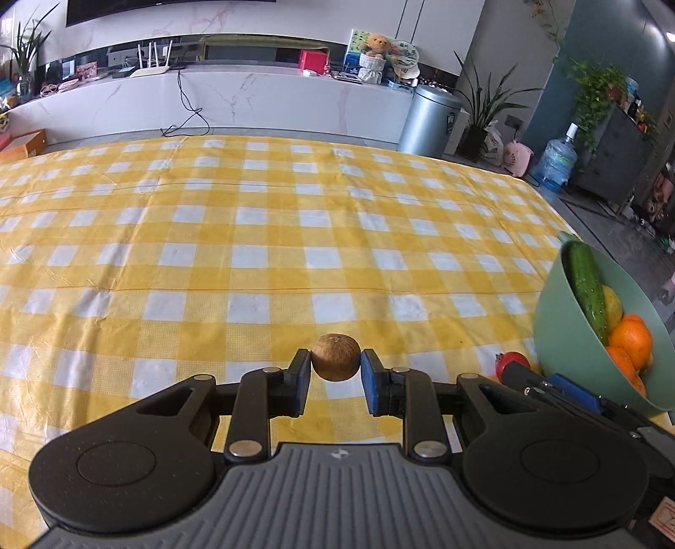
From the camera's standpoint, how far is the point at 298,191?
0.340m

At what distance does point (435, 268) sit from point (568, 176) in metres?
2.512

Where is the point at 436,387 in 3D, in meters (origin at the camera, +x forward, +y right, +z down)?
(0.096, 0.032, 0.035)

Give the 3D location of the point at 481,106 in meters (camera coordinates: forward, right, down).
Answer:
(1.683, 0.944, -1.160)

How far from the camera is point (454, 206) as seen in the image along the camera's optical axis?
400 millimetres

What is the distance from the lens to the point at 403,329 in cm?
23.8

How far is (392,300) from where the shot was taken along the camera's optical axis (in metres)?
0.256

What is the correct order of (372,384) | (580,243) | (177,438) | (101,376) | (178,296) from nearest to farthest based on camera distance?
(177,438) < (372,384) < (101,376) < (178,296) < (580,243)

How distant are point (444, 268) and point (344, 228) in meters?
0.107

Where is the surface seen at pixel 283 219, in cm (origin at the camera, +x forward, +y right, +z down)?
(30.2, -5.4, -6.2)

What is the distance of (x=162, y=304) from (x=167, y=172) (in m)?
0.202

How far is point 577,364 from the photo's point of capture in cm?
17.7

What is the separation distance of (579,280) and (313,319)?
240mm

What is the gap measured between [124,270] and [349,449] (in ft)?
0.790

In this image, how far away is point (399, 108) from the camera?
1.524 meters

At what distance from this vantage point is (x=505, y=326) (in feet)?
0.864

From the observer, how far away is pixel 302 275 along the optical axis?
0.834ft

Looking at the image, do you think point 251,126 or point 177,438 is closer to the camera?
point 177,438

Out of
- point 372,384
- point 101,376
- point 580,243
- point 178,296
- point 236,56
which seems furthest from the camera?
point 236,56

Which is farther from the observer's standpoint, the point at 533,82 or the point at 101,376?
the point at 533,82

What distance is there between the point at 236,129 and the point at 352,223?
1.423 metres

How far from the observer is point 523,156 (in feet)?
5.908
